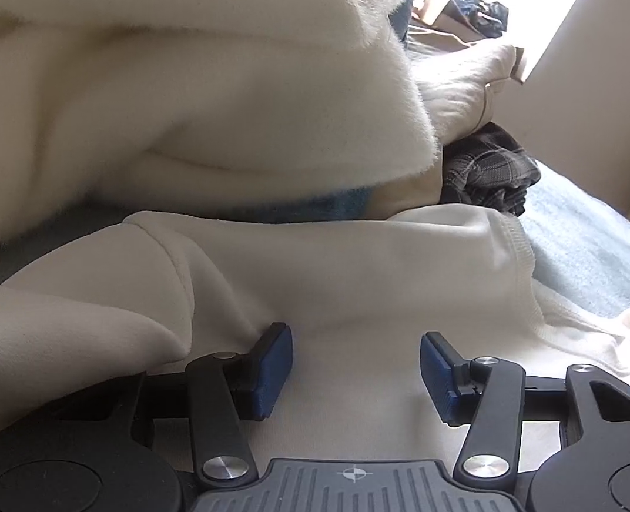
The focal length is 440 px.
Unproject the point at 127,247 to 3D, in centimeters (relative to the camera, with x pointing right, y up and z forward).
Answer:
(-4.6, 0.2, 10.0)

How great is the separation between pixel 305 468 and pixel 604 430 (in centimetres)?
5.3

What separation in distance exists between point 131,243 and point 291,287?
6.6 centimetres

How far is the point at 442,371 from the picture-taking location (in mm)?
110

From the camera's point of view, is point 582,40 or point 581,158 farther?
point 581,158

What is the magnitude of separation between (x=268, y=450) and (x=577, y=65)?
159.2cm

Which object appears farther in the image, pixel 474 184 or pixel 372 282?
pixel 474 184

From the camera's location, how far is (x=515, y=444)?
0.065 metres

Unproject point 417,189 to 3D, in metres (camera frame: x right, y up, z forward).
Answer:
(0.050, 0.032, 0.208)

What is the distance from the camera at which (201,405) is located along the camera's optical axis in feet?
0.273

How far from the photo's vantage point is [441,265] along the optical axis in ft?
0.612

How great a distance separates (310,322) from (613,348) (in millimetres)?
236

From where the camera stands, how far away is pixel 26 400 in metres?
0.068

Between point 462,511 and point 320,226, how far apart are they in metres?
0.122

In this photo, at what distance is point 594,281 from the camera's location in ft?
1.202

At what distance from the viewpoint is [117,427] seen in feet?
0.232

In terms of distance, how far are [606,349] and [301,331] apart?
22.7 cm

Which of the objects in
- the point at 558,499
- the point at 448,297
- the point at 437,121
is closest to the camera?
the point at 558,499

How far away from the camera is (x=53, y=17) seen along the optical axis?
0.351 ft

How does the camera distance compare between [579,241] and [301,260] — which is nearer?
[301,260]

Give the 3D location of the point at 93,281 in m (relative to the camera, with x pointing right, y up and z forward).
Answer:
(-0.051, -0.006, 0.091)

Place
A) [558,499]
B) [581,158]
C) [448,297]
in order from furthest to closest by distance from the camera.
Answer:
[581,158] > [448,297] > [558,499]

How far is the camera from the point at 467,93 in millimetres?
252
